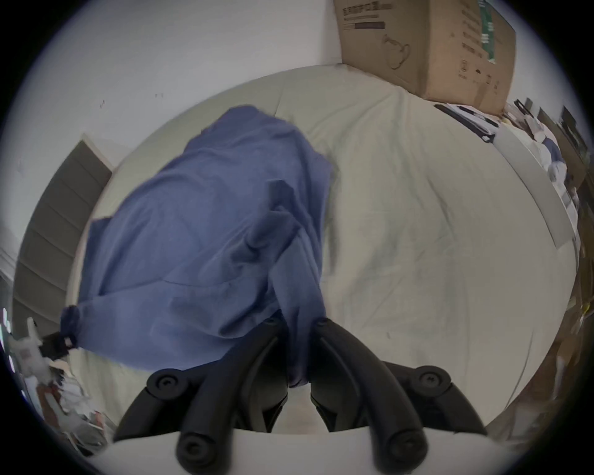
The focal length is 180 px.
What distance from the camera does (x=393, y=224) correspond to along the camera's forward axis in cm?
14.9

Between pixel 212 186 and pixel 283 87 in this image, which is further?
pixel 283 87

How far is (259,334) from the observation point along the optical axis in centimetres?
7.5

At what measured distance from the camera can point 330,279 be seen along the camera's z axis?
13.8 cm

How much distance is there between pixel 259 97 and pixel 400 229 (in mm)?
497

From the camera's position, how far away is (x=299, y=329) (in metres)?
0.09

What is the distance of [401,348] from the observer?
0.333 ft

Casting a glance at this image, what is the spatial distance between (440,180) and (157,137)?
92.3 cm

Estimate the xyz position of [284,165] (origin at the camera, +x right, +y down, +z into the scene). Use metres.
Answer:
(-0.015, -0.088, 0.202)

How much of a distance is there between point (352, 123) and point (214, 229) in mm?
256

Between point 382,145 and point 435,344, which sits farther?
point 382,145

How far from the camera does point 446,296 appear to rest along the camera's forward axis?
0.11 meters

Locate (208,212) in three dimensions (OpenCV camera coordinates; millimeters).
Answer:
(-110, -32, 202)

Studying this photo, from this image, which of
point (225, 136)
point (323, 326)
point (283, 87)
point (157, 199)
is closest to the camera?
point (323, 326)

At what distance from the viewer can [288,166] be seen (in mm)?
199

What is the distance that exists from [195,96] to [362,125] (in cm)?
87.6

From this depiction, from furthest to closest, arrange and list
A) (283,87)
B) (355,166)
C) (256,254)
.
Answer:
(283,87)
(355,166)
(256,254)

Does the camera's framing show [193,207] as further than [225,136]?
No

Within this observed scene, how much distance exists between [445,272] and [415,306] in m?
0.04

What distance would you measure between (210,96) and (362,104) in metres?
0.78

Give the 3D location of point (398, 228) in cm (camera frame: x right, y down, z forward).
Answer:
(9.4, -0.8, 14.6)

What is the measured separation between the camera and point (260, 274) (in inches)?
5.85

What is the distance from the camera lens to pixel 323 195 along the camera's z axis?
0.17 meters
